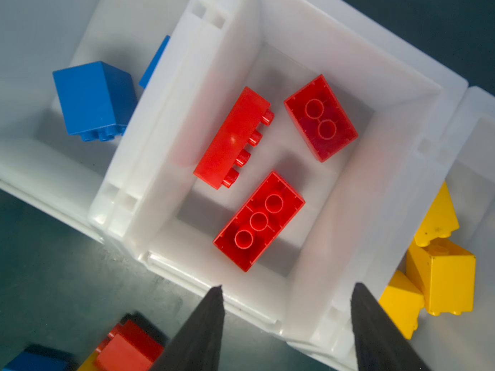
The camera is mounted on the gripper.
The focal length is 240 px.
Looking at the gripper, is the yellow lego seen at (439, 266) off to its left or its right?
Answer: Right.
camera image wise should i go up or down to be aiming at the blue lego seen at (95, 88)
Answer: Up.
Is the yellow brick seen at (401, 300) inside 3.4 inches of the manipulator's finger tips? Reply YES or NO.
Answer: NO.
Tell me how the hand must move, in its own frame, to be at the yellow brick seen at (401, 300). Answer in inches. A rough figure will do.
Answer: Right by 3 inches, down by 3 inches, forward by 2 inches.
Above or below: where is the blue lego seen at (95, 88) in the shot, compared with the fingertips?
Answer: Above.
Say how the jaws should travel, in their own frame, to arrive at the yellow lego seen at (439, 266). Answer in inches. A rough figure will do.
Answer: Right by 4 inches, down by 2 inches, forward by 2 inches.
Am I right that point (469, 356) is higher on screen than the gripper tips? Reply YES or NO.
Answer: NO.
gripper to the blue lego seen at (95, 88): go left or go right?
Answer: Left.
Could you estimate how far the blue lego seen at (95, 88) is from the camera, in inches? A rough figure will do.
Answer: About 6 inches.
